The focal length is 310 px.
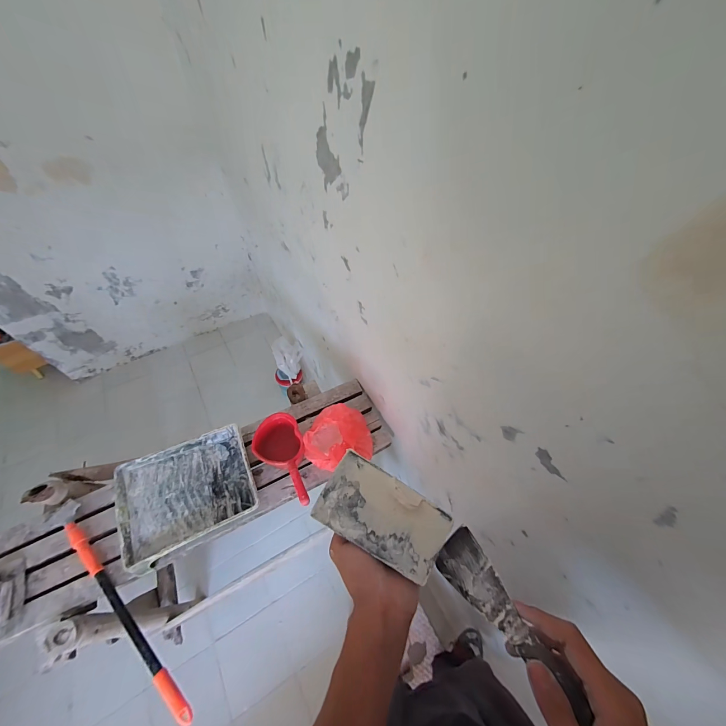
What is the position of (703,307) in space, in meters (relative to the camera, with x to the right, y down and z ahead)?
(0.273, -0.044, 0.250)

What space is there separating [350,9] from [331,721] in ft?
2.739

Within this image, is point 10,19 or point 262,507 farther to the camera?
point 10,19

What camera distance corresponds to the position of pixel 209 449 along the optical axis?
988mm

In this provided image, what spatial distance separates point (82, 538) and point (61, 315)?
5.615 feet

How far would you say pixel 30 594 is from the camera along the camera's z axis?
0.788 meters

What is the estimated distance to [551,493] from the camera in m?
0.494

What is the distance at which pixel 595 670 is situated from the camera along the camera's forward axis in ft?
0.802

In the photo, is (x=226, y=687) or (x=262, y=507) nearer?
(x=262, y=507)

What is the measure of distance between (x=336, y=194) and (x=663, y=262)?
2.008 ft

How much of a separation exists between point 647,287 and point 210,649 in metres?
2.182

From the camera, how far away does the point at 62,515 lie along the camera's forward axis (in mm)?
868

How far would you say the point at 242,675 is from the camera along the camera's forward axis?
1554 mm

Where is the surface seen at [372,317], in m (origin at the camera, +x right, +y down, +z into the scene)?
(0.025, -0.117, 0.809)

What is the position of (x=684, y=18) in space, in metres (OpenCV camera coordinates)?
(0.248, -0.265, 0.240)

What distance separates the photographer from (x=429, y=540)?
0.303 metres

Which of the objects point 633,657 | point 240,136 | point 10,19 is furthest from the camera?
point 10,19

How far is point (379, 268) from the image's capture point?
67.6 centimetres

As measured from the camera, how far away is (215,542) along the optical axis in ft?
5.508

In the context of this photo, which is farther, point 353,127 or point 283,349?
point 283,349

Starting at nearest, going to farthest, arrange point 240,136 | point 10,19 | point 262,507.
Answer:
point 262,507, point 240,136, point 10,19

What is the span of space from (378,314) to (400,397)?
0.252 meters

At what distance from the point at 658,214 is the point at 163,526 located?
1.133 m
